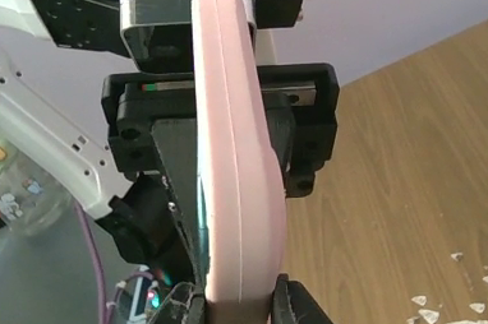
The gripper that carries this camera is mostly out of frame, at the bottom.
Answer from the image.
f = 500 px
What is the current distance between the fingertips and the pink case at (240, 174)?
1.2 inches from the fingertips.
